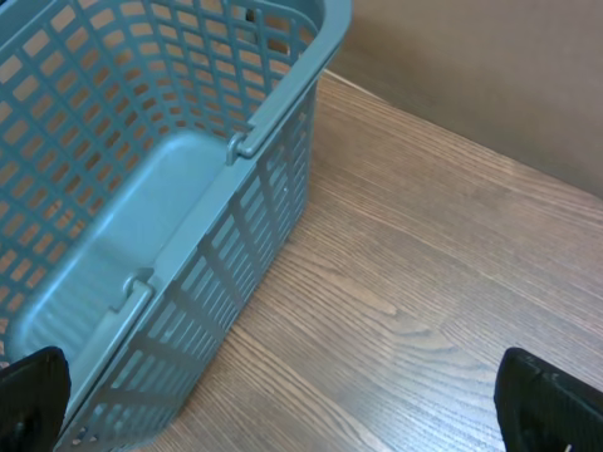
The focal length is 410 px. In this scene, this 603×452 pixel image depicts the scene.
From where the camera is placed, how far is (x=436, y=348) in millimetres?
446

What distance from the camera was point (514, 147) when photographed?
548 mm

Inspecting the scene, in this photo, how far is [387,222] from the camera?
1.699 ft

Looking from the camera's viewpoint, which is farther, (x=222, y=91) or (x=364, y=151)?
(x=364, y=151)

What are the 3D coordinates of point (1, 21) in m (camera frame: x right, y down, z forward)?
(-0.259, -0.177, 0.333)

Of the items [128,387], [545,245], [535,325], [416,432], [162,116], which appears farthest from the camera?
[162,116]

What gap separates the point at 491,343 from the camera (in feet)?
1.459

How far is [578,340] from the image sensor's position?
0.441m

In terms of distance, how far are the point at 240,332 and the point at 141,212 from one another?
0.676ft

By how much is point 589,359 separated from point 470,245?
0.161 m

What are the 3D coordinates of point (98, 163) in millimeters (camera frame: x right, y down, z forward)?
(-248, -76, 481)

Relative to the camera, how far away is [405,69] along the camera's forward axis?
581 millimetres

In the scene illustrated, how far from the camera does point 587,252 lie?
0.484m

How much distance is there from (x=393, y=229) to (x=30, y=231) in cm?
42.1

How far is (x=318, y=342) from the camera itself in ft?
1.496

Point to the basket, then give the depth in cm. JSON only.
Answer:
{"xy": [211, 278], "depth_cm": 30.6}

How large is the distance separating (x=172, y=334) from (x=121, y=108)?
319 millimetres

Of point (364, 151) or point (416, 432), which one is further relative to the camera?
point (364, 151)
